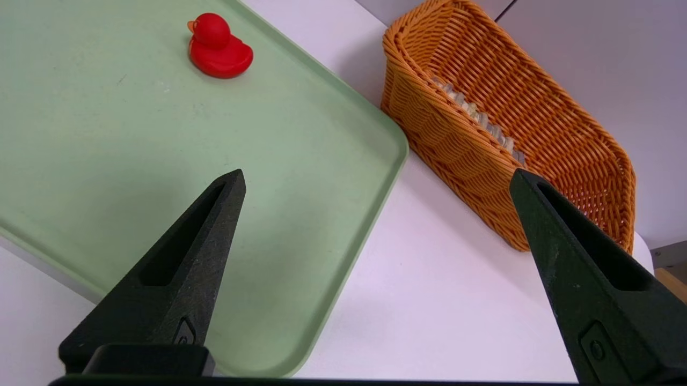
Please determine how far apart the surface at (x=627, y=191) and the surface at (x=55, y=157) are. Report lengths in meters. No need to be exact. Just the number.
0.49

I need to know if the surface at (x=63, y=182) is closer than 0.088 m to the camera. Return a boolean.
false

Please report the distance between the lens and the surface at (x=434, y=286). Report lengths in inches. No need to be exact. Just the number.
12

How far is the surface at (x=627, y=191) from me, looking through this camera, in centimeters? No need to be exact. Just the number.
35

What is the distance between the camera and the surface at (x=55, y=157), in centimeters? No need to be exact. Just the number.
21

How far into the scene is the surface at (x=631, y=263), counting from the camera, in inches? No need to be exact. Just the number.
3

